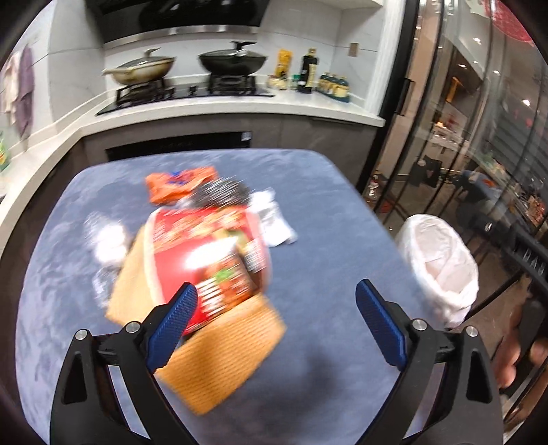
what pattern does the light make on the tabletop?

clusters of small bright spots

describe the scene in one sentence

Black gripper jaws reach toward a dark blue-grey table with a red item, brown and white pieces and a metal scourer on it, with a stove and pans on the counter behind.

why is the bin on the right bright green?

it isn't, it's white

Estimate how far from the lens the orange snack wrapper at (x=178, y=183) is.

Approx. 34.0 centimeters.

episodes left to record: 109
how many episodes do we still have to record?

There are 109 episodes left to record.

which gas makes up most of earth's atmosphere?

nitrogen

